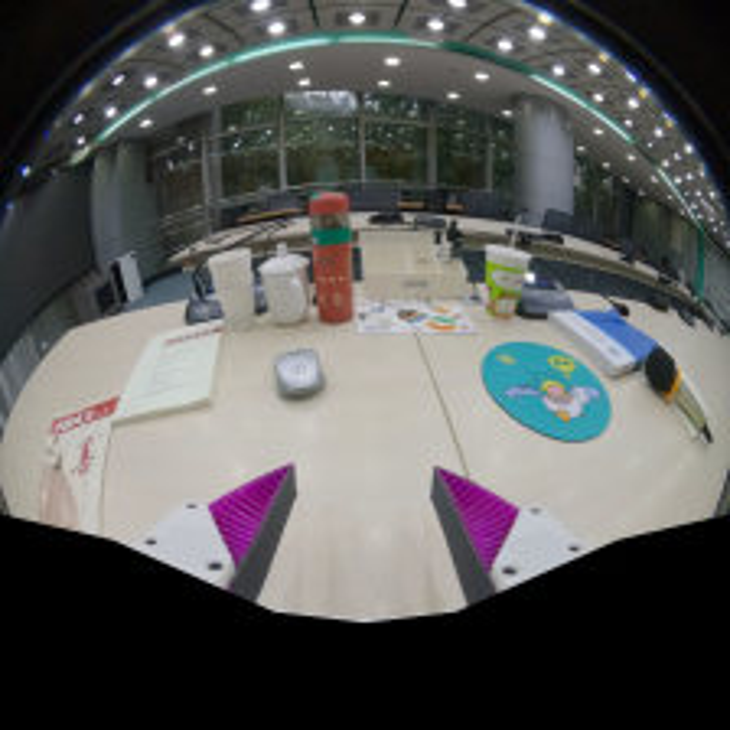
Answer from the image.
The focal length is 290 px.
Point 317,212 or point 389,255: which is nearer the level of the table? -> point 389,255
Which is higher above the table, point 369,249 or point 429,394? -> point 369,249
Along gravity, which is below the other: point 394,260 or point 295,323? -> point 295,323
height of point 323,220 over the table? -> 18.0 centimetres
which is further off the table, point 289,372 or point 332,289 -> point 332,289
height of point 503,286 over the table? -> 7.3 centimetres
